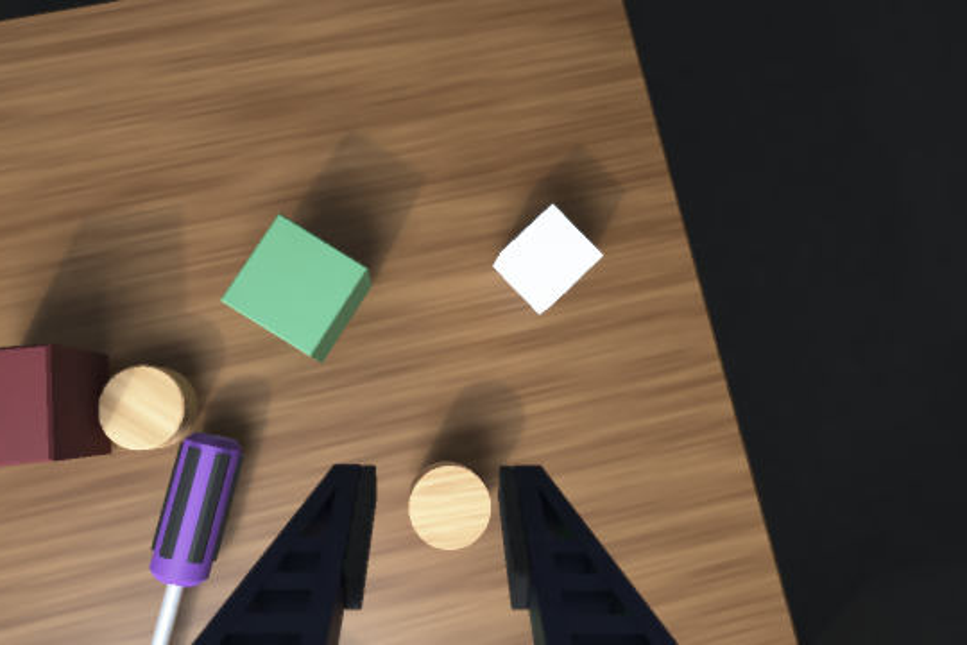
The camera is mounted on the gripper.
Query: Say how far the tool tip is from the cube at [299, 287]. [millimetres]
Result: About 174 mm.
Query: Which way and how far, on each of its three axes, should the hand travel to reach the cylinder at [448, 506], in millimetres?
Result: 3 mm right, 104 mm down and 134 mm forward in the hand's frame.
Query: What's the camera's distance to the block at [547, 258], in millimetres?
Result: Looks like 298 mm.
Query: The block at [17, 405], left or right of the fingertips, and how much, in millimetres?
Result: Should be 149 mm left.
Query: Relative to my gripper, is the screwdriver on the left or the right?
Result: I'd say left.
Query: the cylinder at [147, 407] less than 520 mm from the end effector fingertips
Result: Yes
